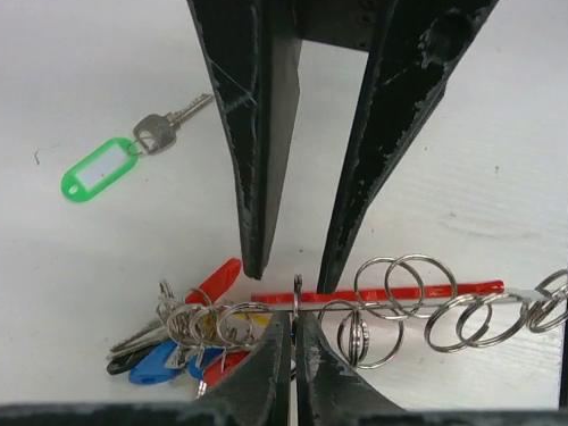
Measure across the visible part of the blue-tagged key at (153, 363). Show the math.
Actual span: about 1.5 cm
Opposite edges: (149, 353), (163, 382)
Span in pixels = sqrt((163 - 149)^2 + (382 - 353)^2) = 32 px
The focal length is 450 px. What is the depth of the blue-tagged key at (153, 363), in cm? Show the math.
Distance from the camera = focal length * actual span / span in pixels = 450 * 1.5 / 32 = 21.1 cm
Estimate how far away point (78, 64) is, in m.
0.277
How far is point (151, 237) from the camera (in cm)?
24.1
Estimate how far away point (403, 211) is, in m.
0.243
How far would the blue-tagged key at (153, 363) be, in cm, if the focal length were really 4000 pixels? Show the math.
Distance from the camera = focal length * actual span / span in pixels = 4000 * 1.5 / 32 = 187.5 cm
